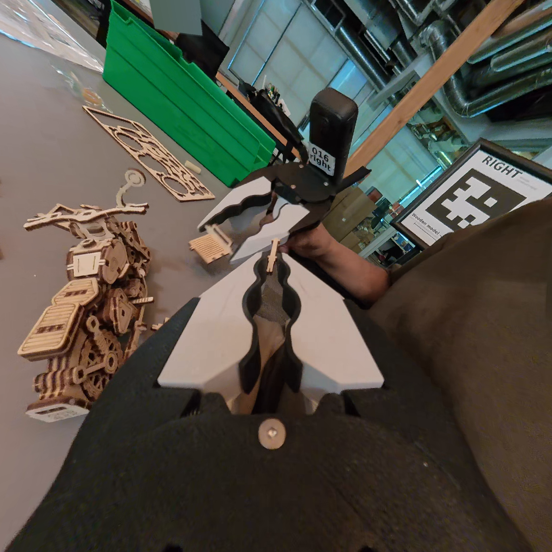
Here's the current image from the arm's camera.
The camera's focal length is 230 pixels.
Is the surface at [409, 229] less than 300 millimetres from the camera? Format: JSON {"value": false}
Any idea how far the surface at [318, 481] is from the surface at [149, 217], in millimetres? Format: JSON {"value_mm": 260}
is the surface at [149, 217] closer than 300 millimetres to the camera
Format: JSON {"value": true}
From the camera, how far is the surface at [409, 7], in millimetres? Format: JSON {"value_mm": 2981}
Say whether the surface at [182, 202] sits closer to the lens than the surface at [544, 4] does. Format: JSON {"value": true}
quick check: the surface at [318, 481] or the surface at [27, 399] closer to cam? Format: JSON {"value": "surface at [318, 481]"}
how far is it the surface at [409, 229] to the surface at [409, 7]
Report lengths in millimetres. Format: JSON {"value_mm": 4219}
